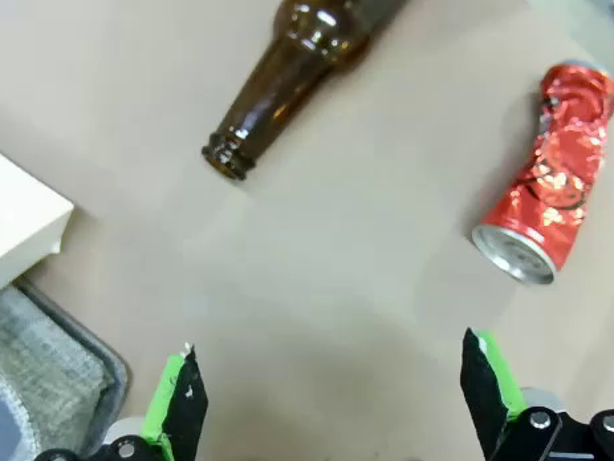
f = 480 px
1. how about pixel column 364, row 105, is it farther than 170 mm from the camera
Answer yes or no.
Yes
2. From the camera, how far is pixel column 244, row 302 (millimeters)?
That's 246 mm.
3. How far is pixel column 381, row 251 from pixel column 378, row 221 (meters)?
Roughly 0.017 m.
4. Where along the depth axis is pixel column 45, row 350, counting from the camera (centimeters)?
About 18.7 cm from the camera.
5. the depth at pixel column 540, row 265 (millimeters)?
Around 234 mm.
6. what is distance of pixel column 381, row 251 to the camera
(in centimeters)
Somewhere near 25.8 cm.
